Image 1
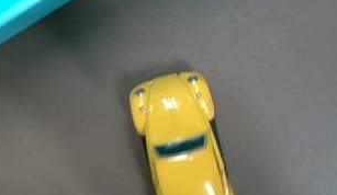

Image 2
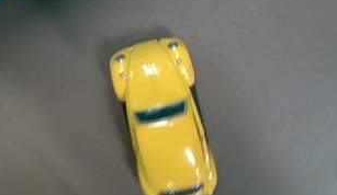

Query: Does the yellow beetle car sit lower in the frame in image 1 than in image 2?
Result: yes
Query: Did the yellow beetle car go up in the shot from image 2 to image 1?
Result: no
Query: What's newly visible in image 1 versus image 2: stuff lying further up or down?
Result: up
